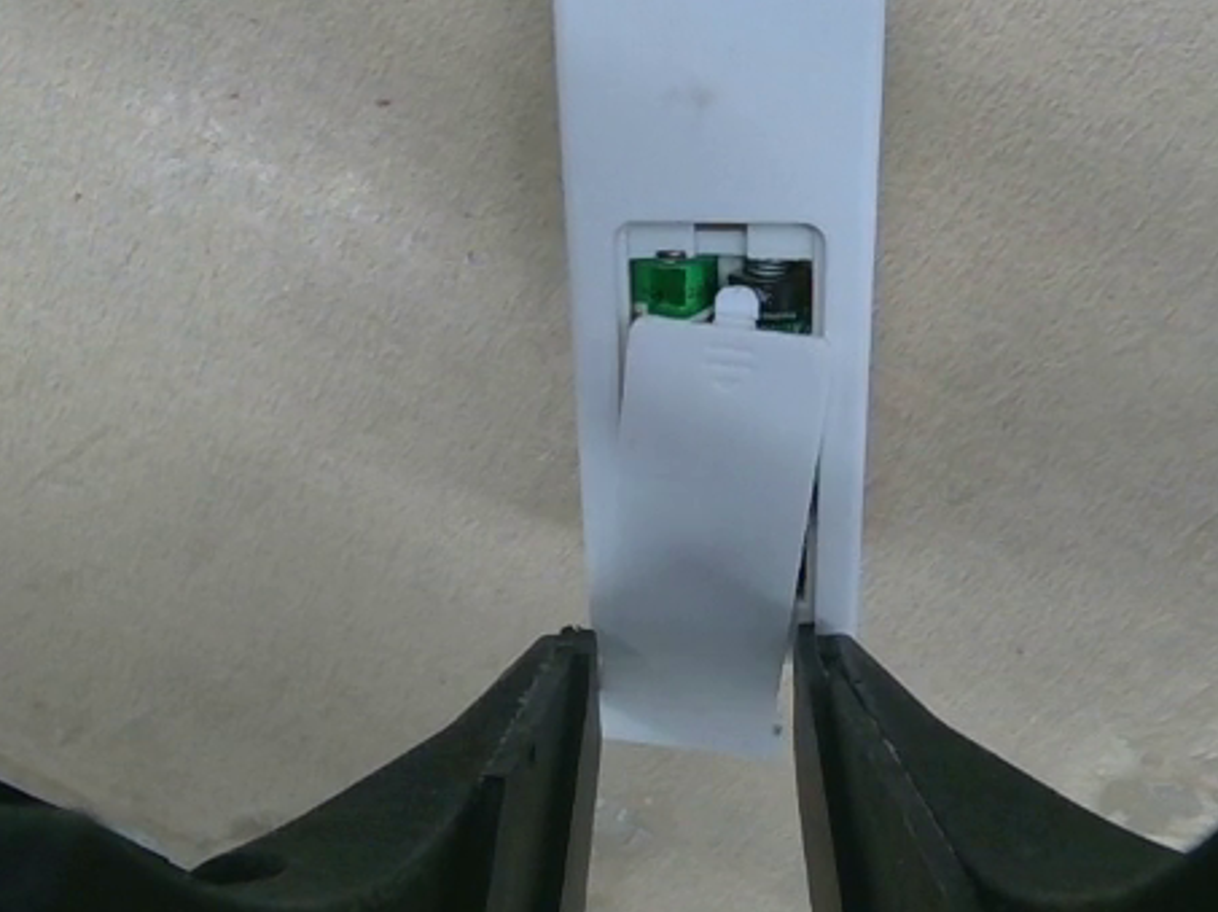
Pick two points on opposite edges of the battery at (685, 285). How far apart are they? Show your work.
Physical size: about 1.0 cm
Edges: (630, 285), (719, 285)
Size in pixels = 719 - 630 = 89 px
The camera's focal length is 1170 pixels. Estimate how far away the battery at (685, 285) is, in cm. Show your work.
Distance = focal length * physical size / size in pixels = 1170 * 1.0 / 89 = 13.1 cm
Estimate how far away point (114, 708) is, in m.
0.193
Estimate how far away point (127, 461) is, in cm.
17.4
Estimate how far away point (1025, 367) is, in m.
0.157
